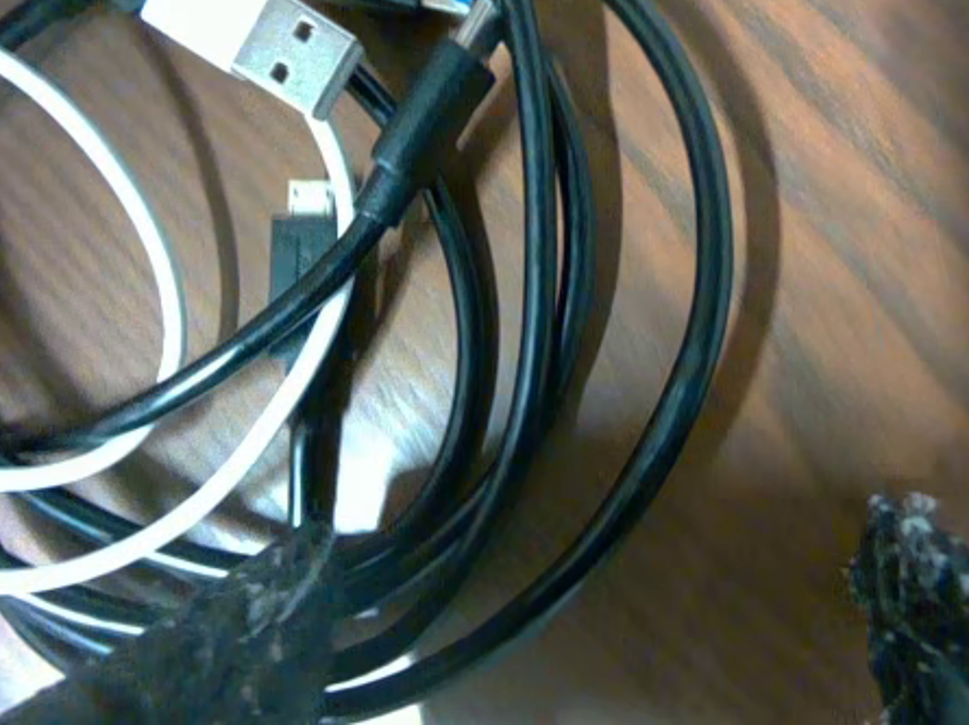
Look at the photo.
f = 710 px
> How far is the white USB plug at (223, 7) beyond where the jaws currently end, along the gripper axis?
2.5 centimeters
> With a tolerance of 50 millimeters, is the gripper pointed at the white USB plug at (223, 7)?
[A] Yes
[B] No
B
